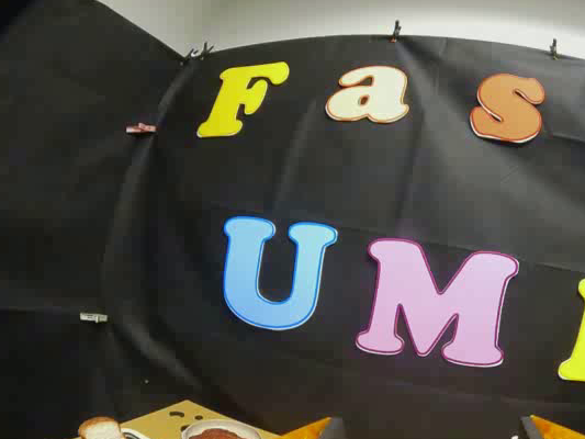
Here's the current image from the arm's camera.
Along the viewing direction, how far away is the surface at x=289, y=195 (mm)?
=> Roughly 957 millimetres from the viewpoint.
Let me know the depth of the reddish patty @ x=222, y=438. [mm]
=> Roughly 737 millimetres.
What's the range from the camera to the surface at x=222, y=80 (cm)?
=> Somewhere near 119.4 centimetres.
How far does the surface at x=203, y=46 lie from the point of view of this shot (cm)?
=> 135.0 centimetres or so.
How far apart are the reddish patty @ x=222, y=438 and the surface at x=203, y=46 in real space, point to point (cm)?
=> Just about 156.2 centimetres.
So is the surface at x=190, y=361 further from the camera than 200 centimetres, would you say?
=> no
